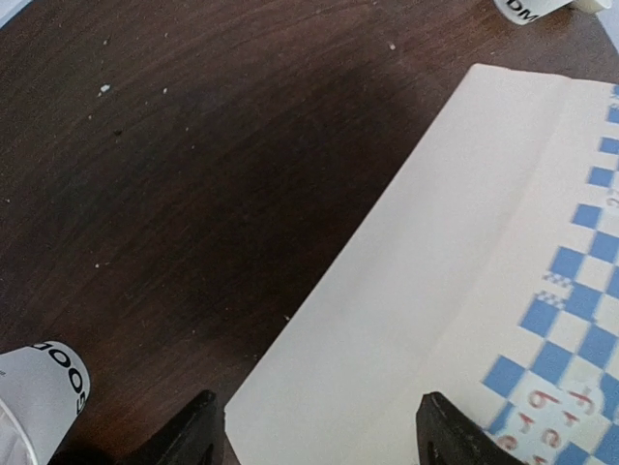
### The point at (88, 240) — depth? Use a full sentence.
The point at (88, 240) is at a depth of 20.6 centimetres.

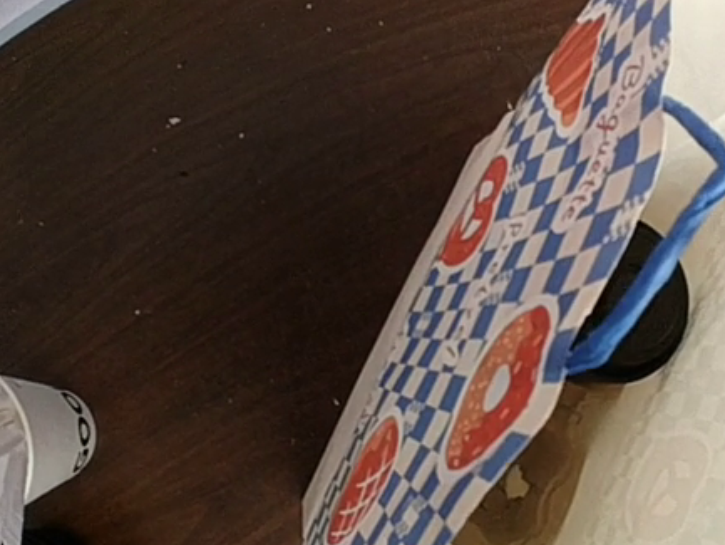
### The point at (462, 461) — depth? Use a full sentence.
The point at (462, 461) is at a depth of 12.2 centimetres.

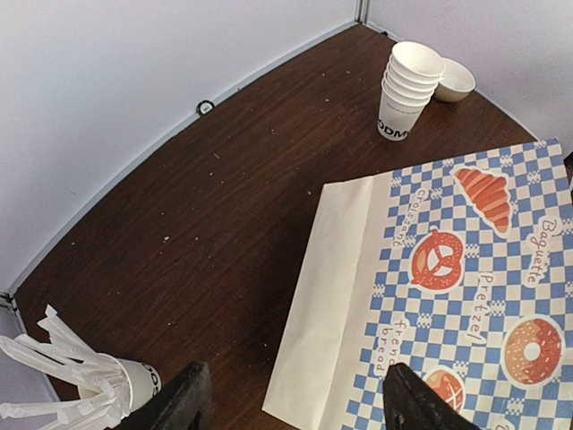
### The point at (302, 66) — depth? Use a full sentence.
The point at (302, 66) is at a depth of 63.5 centimetres.

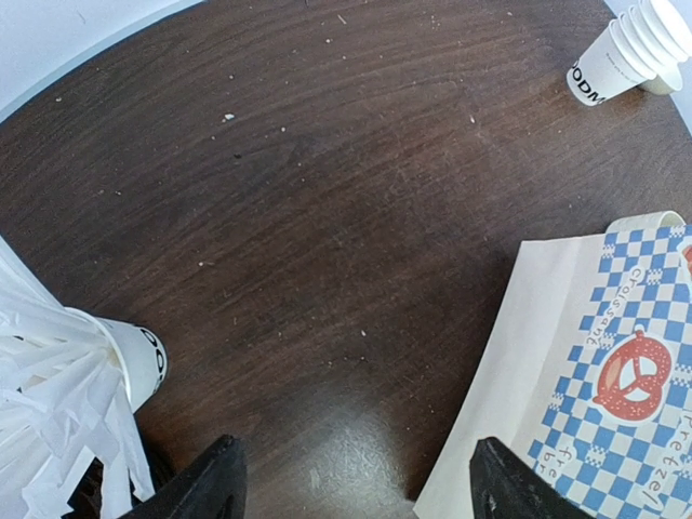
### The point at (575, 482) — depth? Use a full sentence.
The point at (575, 482) is at a depth of 17.4 centimetres.

